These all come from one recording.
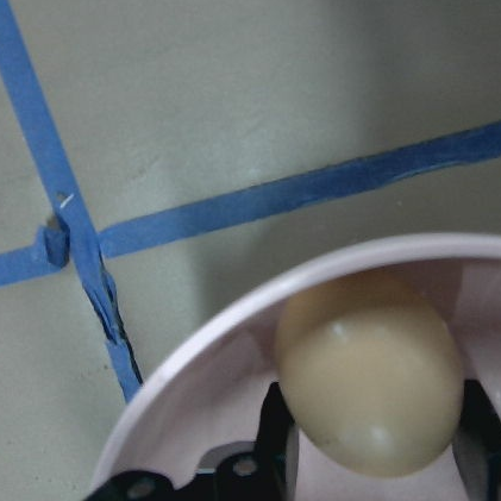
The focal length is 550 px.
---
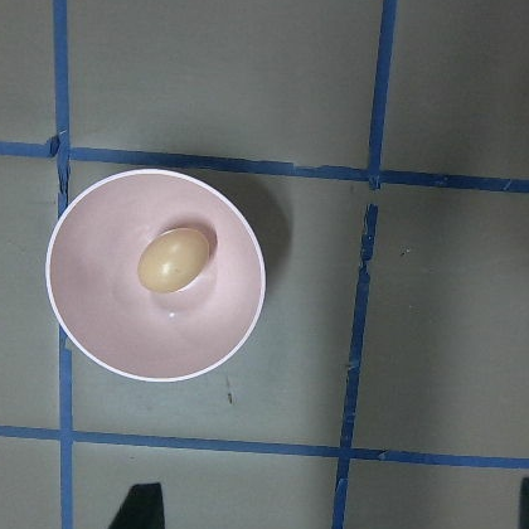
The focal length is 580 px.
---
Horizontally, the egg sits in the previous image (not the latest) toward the right.
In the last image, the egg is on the left.
